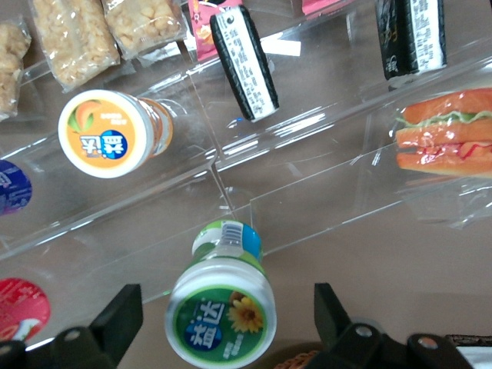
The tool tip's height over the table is 21.6 centimetres.
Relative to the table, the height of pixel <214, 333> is 23.3 centimetres.
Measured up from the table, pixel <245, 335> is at 23.3 centimetres.
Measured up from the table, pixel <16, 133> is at 0.0 centimetres.
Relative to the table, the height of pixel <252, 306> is 23.3 centimetres.
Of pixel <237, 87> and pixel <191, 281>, pixel <191, 281> is higher.
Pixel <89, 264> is 8.5 centimetres above the table.
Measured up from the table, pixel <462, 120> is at 19.3 centimetres.
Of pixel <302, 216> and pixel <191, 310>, pixel <191, 310> is higher.
